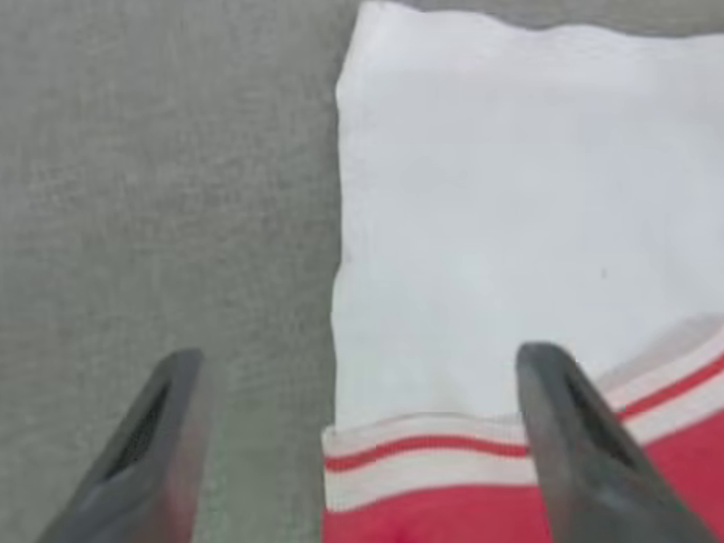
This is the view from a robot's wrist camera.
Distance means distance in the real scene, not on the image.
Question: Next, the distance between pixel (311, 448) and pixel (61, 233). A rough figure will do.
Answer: 9 centimeters

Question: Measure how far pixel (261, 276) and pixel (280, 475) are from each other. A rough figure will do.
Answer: 5 centimeters

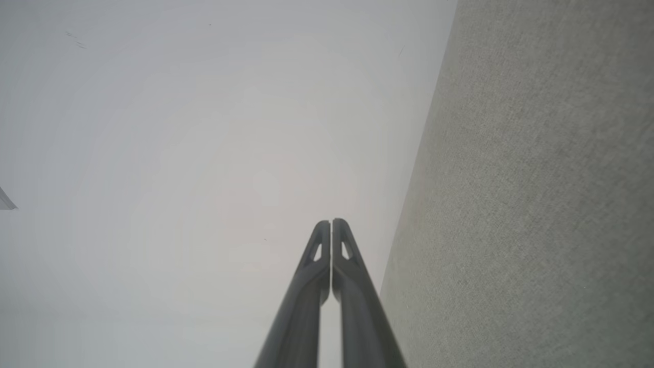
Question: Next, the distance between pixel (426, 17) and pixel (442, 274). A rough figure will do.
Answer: 44 centimeters

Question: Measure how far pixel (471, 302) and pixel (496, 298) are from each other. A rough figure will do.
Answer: 4 centimeters

